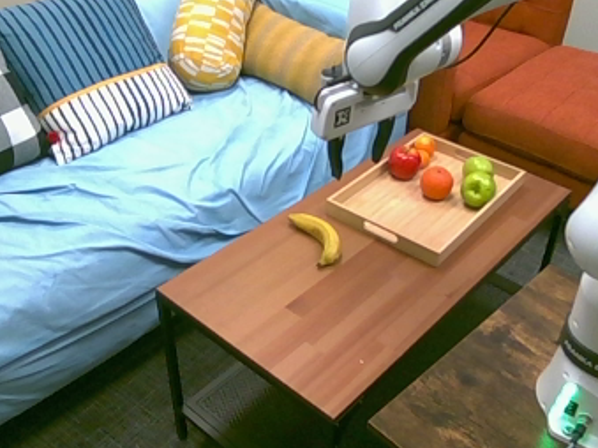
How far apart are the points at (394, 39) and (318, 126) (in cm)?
23.6
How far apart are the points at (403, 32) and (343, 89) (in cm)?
21.2
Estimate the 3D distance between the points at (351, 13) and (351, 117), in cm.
16.4
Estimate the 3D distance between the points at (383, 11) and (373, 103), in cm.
16.7
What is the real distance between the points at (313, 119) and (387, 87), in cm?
18.9
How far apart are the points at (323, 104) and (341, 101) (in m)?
0.028
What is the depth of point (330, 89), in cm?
105.9
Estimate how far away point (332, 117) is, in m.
1.072
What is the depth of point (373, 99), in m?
1.114
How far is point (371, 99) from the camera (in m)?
1.111
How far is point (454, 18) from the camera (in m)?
0.823
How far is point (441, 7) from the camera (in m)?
0.825
